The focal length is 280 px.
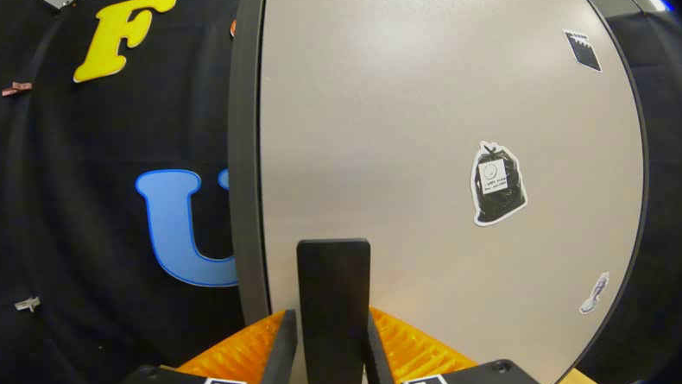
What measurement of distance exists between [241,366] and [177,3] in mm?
889

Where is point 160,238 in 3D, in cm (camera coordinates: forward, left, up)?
(54.0, 40.8, -12.2)

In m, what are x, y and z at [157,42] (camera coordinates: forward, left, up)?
(0.507, 0.457, 0.437)

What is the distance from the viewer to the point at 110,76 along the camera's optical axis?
48.0 centimetres

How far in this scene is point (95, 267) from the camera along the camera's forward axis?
0.489 metres

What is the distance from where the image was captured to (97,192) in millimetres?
496

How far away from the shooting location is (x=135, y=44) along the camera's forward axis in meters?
0.486

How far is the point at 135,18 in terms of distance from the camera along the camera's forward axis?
470mm

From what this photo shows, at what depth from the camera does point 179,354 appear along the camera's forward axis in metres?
0.563

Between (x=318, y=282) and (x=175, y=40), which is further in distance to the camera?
(x=175, y=40)

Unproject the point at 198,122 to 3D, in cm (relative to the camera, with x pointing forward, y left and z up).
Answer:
(57.0, 32.2, 18.4)

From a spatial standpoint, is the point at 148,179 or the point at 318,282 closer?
the point at 318,282

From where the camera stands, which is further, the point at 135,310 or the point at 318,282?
the point at 135,310

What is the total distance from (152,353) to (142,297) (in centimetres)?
22.8

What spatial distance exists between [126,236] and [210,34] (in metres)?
0.609

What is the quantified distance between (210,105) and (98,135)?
30.8 cm

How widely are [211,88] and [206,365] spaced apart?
659 millimetres

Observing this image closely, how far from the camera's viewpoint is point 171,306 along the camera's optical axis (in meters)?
0.553

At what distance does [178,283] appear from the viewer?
558 mm

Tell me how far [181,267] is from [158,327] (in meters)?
0.235

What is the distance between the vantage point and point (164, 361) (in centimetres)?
54.7
